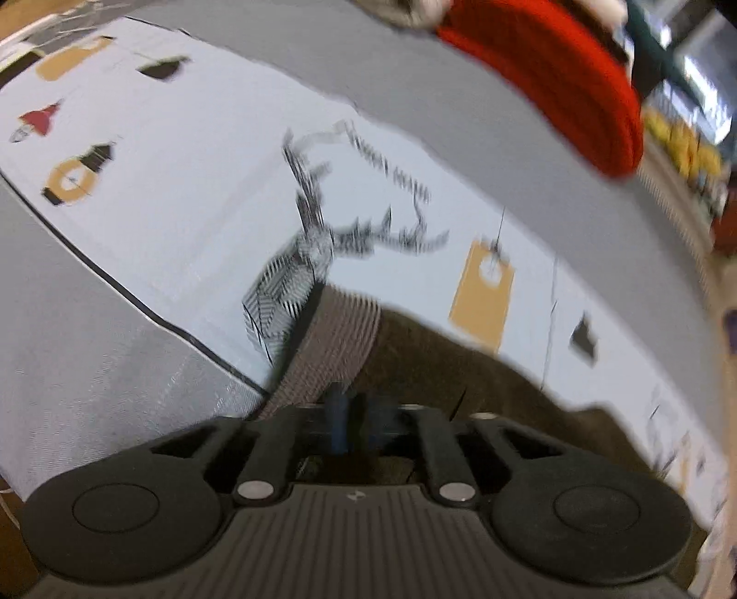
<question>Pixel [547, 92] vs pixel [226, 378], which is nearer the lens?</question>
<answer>Pixel [226, 378]</answer>
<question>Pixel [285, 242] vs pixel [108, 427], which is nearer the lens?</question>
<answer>Pixel [108, 427]</answer>
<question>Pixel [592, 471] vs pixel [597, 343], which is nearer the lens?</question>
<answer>Pixel [592, 471]</answer>
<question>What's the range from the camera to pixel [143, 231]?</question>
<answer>211mm</answer>
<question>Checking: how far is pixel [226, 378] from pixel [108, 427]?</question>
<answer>84mm</answer>
